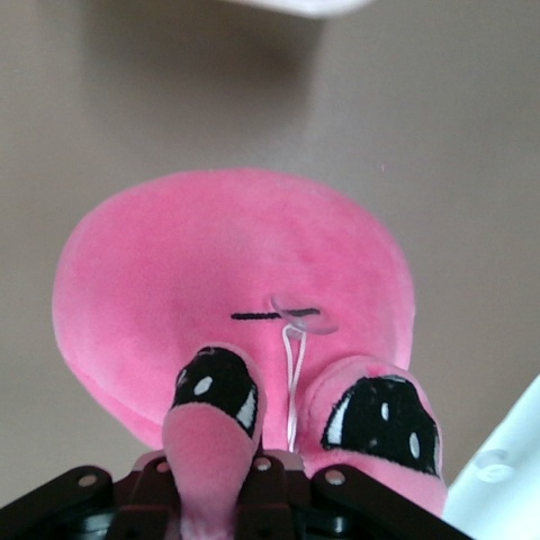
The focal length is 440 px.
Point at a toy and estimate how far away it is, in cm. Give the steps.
Position in the image: (233, 306)
Opposite edges: (72, 370), (410, 331)
Apparent size = sqrt((410 - 72)^2 + (370 - 331)^2) = 340 px
Physical size: about 17.5 cm
Distance = focal length * physical size / apparent size = 440 * 17.5 / 340 = 22.6 cm
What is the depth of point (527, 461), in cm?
78.6
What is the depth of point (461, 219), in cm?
50.6
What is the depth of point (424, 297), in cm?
56.8
